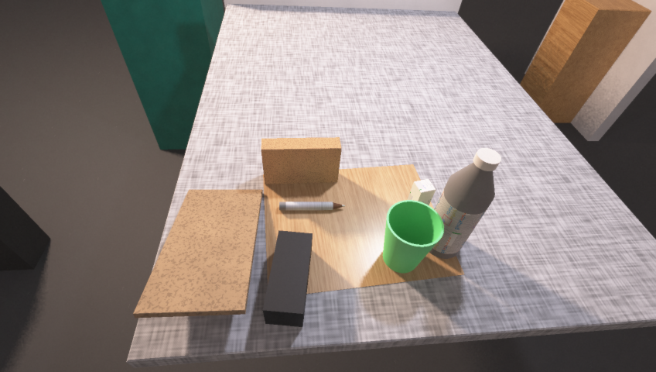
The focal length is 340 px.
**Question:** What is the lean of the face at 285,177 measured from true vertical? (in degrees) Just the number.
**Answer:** 0

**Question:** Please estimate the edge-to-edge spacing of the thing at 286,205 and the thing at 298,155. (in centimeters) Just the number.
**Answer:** 5.2

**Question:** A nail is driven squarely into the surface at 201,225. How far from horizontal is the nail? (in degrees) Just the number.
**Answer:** 78

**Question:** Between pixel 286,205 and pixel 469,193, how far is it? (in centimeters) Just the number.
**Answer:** 29.5

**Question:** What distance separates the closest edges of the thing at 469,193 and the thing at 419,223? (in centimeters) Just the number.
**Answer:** 0.8

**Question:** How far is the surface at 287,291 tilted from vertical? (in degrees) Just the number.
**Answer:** 90

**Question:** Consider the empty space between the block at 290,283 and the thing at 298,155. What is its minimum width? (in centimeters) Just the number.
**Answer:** 13.8

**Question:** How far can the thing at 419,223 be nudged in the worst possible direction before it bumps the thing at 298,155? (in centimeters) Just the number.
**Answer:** 14.8

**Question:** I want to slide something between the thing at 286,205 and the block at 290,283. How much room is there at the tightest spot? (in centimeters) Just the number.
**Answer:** 7.1

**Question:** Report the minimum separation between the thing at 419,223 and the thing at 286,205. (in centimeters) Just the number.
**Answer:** 9.9

